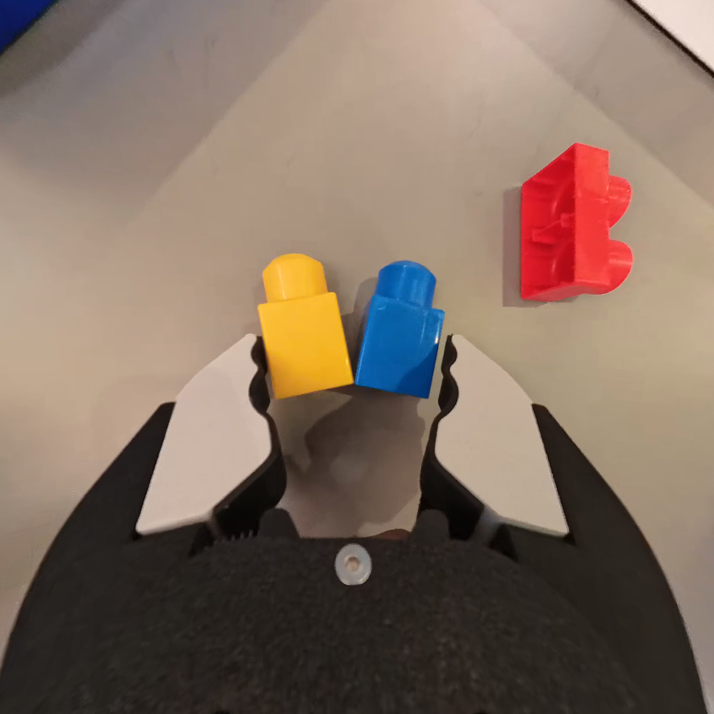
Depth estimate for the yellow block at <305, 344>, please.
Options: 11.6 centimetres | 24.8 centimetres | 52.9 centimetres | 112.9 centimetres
11.6 centimetres
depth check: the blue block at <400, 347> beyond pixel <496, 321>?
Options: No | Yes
No
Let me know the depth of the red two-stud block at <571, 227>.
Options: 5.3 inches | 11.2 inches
5.3 inches
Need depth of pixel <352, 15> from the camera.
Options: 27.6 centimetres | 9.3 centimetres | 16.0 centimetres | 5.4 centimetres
16.0 centimetres
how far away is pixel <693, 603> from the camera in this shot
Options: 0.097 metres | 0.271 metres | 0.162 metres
0.162 metres
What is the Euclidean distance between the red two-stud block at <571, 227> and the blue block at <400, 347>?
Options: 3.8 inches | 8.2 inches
3.8 inches
